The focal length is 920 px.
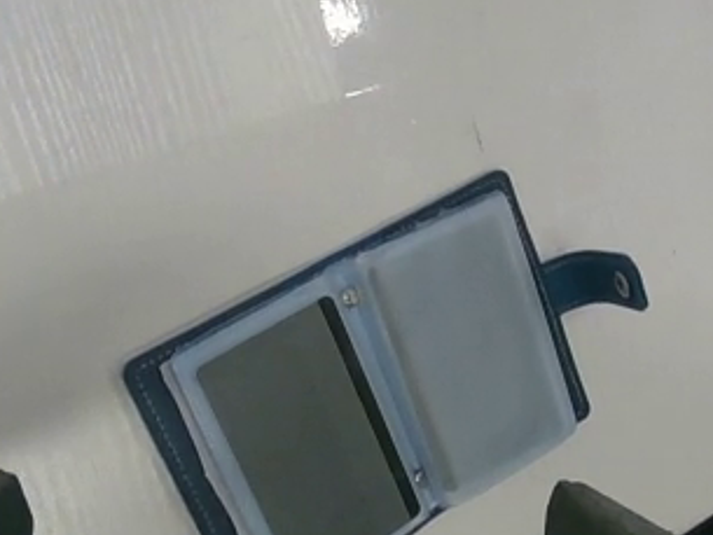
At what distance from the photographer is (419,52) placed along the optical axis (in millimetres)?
328

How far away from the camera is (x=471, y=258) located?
32.1cm

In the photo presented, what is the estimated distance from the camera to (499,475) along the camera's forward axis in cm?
32.3

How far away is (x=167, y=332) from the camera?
0.279 meters

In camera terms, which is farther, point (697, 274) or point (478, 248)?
point (697, 274)

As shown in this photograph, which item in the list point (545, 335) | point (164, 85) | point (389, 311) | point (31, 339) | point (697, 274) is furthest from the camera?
point (697, 274)

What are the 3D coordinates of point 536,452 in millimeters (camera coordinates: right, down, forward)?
(65, 67, 331)

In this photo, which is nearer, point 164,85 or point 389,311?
point 164,85

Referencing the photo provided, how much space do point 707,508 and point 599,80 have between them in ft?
0.625

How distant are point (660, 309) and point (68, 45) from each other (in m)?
0.252

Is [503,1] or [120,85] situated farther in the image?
[503,1]

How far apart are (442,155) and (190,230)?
9.8cm

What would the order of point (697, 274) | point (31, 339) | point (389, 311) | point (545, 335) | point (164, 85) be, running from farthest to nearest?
point (697, 274) > point (545, 335) > point (389, 311) > point (164, 85) > point (31, 339)

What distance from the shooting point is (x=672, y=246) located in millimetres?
389

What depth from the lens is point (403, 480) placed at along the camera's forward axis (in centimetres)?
31.0

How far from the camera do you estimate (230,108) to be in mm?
292

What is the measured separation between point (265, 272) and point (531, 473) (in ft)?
0.443

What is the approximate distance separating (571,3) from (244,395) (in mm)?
197

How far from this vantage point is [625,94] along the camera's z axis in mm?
377

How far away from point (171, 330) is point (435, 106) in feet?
0.405

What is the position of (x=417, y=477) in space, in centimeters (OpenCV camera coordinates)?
(2.1, 7.3, 31.2)

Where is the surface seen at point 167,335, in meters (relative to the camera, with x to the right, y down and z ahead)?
(-0.058, 0.021, 0.279)

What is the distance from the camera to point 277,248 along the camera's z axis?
0.299 meters
